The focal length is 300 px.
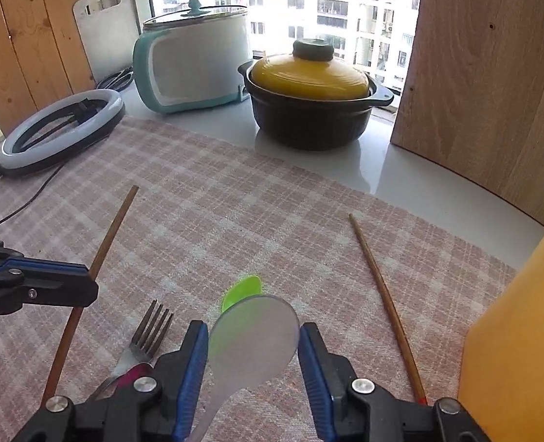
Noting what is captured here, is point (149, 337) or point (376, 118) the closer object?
point (149, 337)

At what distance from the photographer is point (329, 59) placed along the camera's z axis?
0.314 m

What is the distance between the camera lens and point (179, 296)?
0.222 m

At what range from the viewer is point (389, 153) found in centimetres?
36.5

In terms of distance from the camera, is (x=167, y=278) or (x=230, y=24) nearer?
(x=167, y=278)

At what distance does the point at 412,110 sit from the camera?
13.36 inches

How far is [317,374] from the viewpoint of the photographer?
3.35 inches

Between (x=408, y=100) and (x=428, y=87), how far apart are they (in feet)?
0.116

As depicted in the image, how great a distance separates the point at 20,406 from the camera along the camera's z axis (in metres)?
0.140

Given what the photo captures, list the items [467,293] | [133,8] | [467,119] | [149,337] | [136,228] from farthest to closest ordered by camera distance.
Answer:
1. [133,8]
2. [467,119]
3. [136,228]
4. [467,293]
5. [149,337]

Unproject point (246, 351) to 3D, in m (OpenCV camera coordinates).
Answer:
(-0.010, 0.055, 0.117)

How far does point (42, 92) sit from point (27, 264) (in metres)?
0.566

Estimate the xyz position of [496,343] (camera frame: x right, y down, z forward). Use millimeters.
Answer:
(145, 72, 138)

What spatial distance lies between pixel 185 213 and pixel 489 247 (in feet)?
1.065

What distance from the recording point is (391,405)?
66 mm

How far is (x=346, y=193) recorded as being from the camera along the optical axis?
11.99 inches

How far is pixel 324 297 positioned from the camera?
8.79 inches

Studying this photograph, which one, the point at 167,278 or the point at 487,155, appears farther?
the point at 487,155

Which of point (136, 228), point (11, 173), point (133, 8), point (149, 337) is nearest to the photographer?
point (149, 337)

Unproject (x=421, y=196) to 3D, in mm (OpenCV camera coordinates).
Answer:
(171, -31, 311)

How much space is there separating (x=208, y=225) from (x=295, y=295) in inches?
4.12

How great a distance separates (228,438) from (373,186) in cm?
27.7

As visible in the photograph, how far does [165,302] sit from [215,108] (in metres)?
0.333
